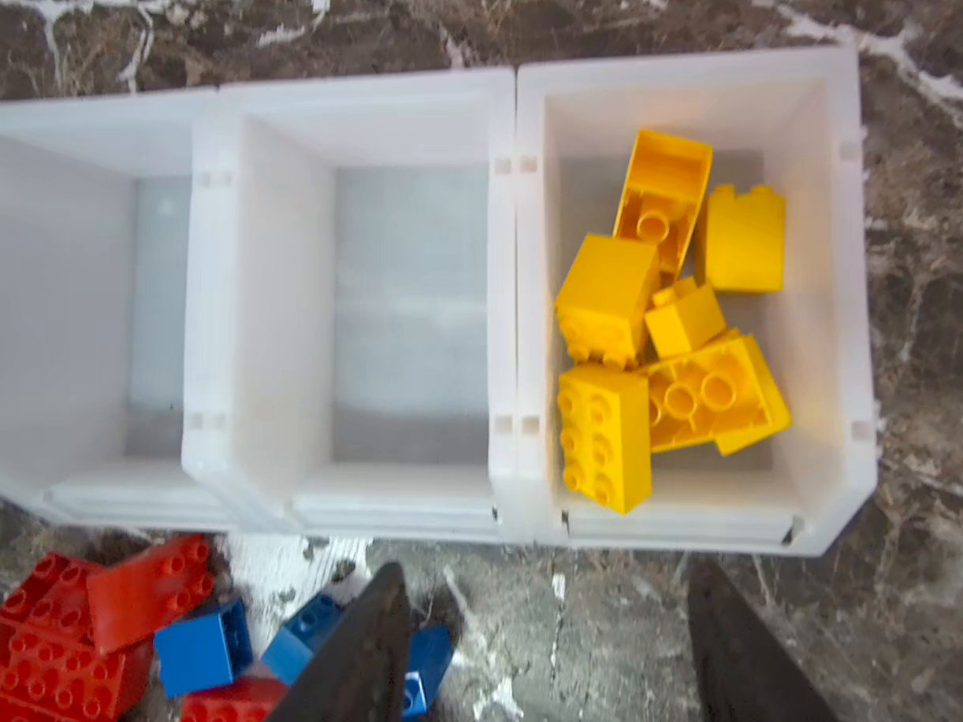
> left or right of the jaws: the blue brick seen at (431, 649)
Left
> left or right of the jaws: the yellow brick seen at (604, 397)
Right
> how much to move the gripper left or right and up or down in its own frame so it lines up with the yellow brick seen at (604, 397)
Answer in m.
Right by 0.022 m, down by 0.038 m
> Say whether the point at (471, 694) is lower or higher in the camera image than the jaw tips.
Lower
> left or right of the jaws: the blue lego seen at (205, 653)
Left
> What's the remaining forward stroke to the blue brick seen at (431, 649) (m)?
Approximately 0.089 m
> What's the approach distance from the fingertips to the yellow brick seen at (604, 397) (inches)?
Approximately 4.0 in
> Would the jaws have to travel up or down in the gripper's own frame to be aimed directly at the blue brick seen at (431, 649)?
Down
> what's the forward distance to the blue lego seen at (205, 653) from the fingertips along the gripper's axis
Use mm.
Approximately 97 mm
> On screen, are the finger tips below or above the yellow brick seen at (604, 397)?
Below
